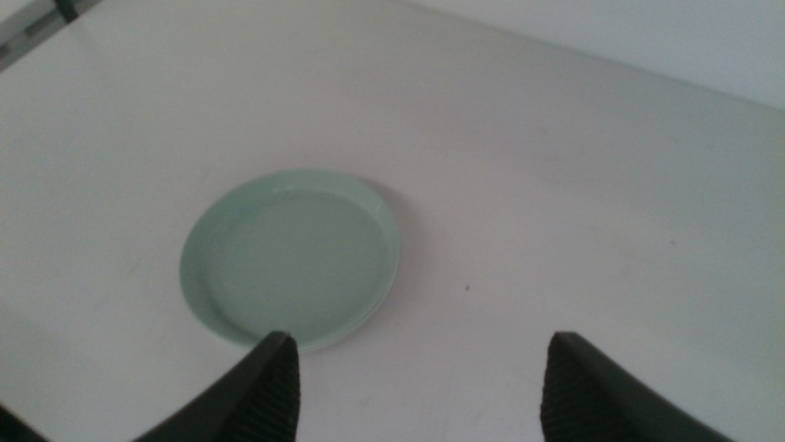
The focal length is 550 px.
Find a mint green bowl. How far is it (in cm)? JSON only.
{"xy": [292, 249], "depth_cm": 49.5}
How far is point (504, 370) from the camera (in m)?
0.420
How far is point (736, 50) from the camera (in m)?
0.555
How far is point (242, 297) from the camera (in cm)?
46.9
